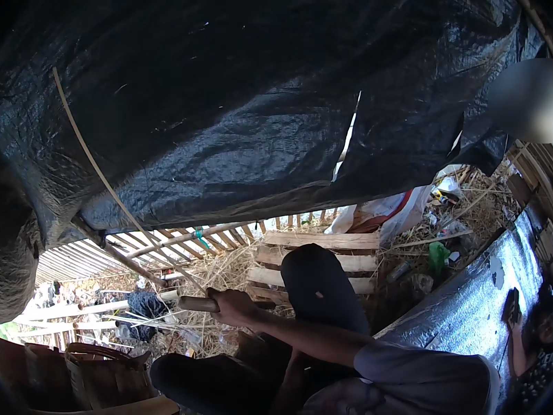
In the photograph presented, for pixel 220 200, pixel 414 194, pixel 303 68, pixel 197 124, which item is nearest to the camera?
pixel 303 68

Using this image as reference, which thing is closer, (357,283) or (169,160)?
(169,160)

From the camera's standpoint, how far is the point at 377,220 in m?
1.052

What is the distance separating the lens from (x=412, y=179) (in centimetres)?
67.8

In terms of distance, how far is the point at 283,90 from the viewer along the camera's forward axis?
0.400m

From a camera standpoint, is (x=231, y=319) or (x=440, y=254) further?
(x=440, y=254)

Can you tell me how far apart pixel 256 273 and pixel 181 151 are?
67.3 cm

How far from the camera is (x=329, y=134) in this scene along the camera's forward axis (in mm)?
423

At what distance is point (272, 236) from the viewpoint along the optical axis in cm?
111.0

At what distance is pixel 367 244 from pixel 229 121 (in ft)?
2.724

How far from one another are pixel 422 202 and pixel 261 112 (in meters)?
1.063

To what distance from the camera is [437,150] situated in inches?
21.33

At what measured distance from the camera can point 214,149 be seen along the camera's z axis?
1.615ft

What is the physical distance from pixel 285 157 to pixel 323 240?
0.676m

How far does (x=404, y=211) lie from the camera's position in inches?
38.76

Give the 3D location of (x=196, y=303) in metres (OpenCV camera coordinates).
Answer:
(-0.170, 0.204, 0.397)

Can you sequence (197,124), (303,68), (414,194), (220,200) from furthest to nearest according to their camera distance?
(414,194) → (220,200) → (197,124) → (303,68)

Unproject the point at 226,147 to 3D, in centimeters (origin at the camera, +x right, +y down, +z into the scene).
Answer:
(-11.9, -14.3, 48.1)

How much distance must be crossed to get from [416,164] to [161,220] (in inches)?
34.51

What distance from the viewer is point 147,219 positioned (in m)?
0.636

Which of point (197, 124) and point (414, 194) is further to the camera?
point (414, 194)

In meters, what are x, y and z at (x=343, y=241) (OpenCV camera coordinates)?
(0.328, 0.169, 0.993)

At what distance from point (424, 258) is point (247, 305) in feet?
4.111
